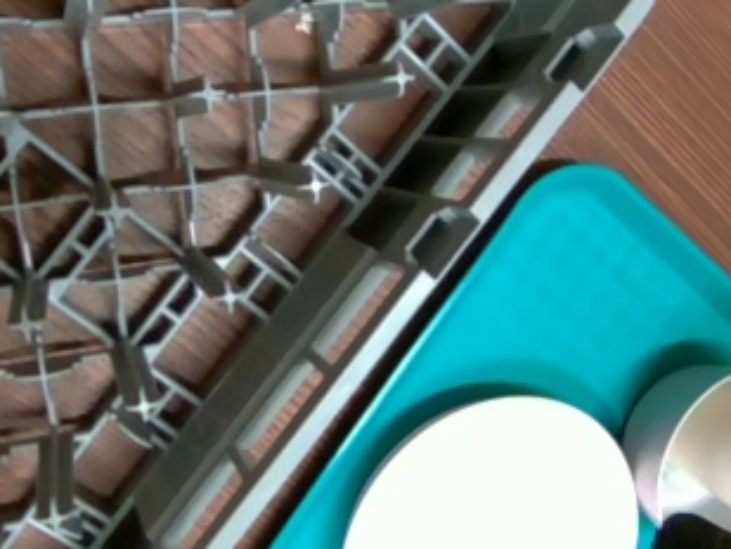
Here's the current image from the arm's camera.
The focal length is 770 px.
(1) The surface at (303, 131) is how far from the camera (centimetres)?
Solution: Around 37.4 centimetres.
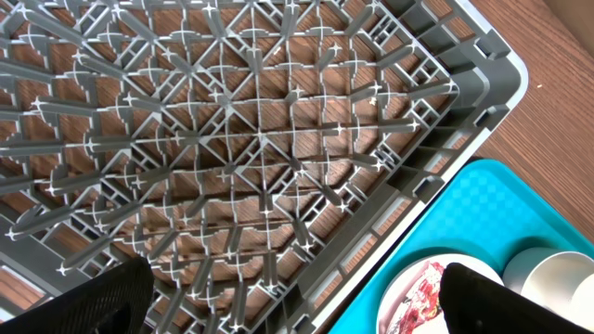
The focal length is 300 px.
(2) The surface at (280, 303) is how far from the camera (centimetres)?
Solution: Around 38.4 centimetres.
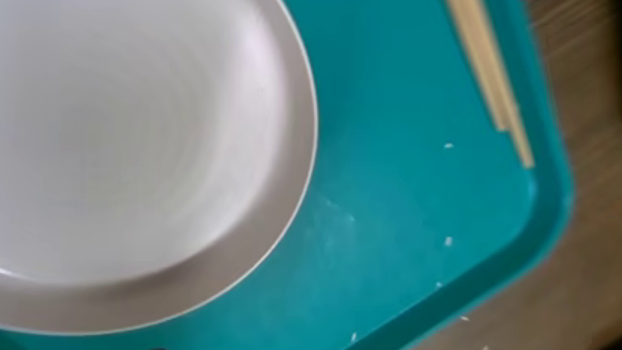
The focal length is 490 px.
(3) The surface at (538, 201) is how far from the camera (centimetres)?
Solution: Around 28.2 centimetres.
